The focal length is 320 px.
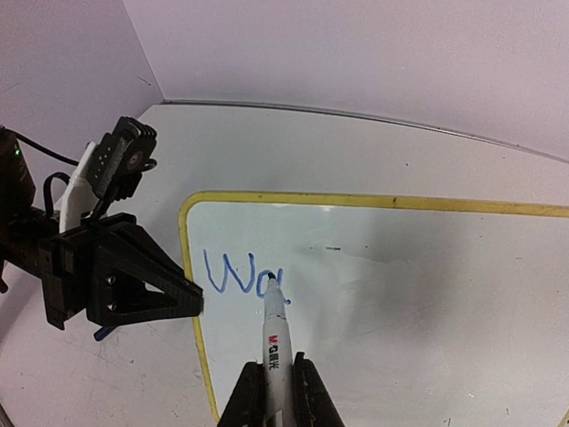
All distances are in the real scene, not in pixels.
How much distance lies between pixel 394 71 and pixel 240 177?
320mm

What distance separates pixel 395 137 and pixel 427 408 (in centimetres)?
41.6

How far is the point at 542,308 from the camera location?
0.136 m

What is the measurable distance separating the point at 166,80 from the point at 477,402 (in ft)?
2.953

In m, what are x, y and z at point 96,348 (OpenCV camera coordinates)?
(-0.242, 0.174, 0.332)

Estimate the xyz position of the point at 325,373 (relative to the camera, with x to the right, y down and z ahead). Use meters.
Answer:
(0.027, 0.102, 0.184)

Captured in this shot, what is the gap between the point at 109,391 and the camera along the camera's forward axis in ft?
0.956

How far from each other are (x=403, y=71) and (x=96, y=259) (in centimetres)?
51.7

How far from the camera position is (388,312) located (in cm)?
16.4

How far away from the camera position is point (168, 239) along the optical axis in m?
0.435

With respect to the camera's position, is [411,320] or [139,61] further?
[139,61]

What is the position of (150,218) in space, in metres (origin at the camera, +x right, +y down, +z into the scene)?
(-0.213, 0.008, 0.472)

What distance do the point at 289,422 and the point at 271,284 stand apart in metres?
0.078

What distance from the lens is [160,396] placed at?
0.285m

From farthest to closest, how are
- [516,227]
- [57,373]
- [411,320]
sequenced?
[57,373] → [411,320] → [516,227]

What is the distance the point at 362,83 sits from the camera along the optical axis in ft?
1.751

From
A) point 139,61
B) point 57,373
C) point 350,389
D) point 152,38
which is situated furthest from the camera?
point 139,61

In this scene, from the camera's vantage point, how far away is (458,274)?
0.147 meters

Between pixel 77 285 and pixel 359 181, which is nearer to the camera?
pixel 77 285

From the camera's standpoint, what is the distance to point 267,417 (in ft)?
0.232

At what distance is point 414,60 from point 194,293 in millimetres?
483

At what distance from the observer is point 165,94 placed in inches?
32.19

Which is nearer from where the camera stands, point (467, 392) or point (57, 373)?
point (467, 392)
